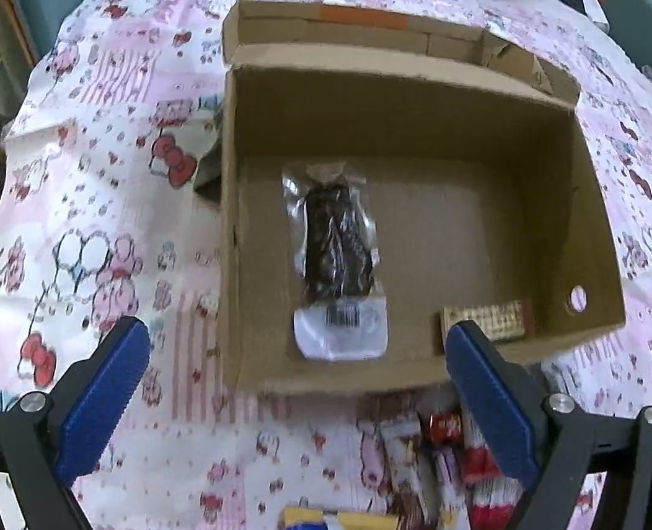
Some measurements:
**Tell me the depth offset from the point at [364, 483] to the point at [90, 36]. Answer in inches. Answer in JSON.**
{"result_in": 5.2}

